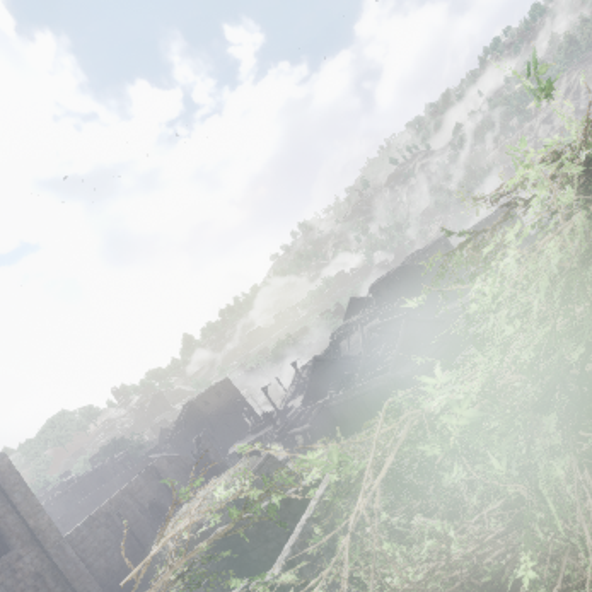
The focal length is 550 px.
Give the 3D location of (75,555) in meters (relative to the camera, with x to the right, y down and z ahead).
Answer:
(-12.45, 15.01, 31.46)

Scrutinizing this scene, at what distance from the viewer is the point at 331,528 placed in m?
16.0

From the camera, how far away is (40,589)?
29.2 m

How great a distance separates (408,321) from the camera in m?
42.2

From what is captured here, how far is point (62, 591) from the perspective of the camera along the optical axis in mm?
29991

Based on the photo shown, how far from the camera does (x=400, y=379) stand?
1560 inches

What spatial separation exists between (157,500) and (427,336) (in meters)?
23.5

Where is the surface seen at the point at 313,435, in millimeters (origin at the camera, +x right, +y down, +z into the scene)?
(1820, 13343, 50517)

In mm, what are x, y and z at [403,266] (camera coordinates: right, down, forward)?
(14525, -3501, 71577)

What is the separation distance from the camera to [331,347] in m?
65.6

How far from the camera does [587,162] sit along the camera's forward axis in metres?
3.92

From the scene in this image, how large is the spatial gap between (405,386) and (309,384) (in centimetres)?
1434

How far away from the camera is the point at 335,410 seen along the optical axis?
4622 centimetres

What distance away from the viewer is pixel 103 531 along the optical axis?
33.9m

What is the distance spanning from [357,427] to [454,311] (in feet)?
71.9

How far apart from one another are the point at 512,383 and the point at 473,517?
1219 mm

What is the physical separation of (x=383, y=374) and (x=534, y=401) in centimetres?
4364

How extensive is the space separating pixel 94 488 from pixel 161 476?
87.7 feet
